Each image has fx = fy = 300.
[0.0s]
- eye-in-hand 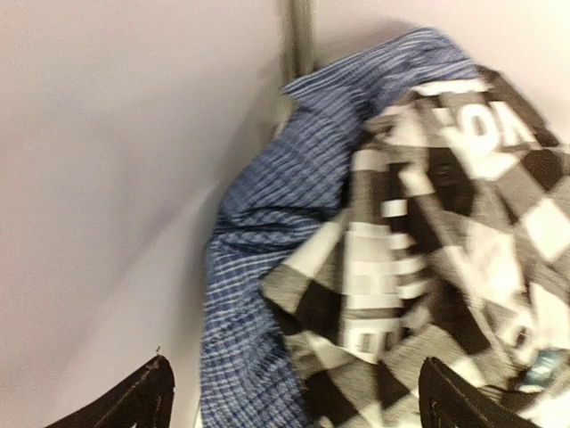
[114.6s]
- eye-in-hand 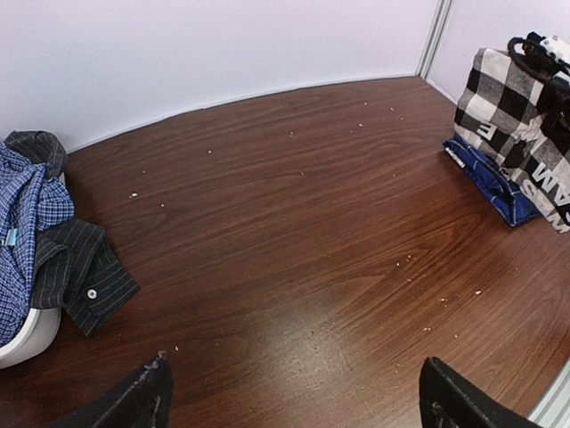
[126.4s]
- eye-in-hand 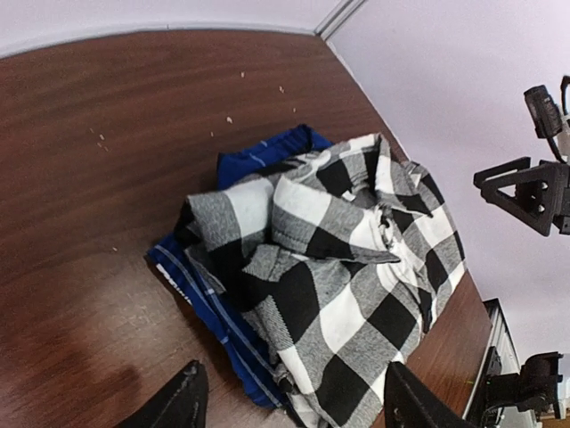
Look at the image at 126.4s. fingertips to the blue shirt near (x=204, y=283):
11.5 centimeters.
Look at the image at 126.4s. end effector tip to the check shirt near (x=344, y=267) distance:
12.0 centimeters.
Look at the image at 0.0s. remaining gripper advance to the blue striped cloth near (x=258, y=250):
10.2 centimeters.
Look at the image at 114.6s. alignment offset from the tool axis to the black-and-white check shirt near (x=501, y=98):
27.0 centimeters to the right, 11.0 centimeters up.
